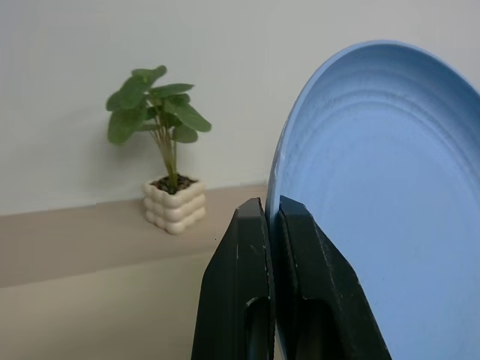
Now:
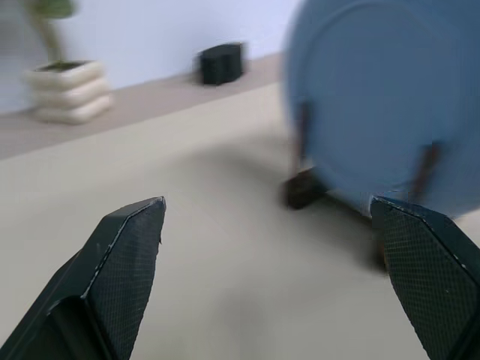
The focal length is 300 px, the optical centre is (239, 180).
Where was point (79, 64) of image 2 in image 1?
[186, 184]
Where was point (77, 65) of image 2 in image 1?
[184, 186]
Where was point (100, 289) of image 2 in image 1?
on the gripper
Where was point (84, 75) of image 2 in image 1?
[188, 195]
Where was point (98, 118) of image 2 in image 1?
[190, 231]
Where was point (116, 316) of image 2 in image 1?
on the gripper
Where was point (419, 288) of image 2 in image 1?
on the gripper
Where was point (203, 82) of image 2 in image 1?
hidden
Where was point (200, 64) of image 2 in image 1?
hidden
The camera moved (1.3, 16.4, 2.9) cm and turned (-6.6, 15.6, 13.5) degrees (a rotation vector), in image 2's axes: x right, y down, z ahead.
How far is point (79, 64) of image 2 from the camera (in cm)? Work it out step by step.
Match in image 1: (186, 184)
Lens distortion: small
Corrected for the turn = (186, 184) rotated by (6.6, -15.6, -13.5) degrees = (94, 172)
Shift in y = 172 - 64 = 108 px
Pixels from centre = 172 - 180 = -8 px
Depth = (focal length * move down - pixels from centre * move ahead) / shift = (300 * 16.4 - (-8) * 2.9) / 108 = (4920 - (-23.2)) / 108 = 4943.2 / 108 = 45.8 cm
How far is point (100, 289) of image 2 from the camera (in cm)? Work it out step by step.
Match in image 1: it moves with the camera, so can't triangulate
Depth by eye ≈ 6.0 cm
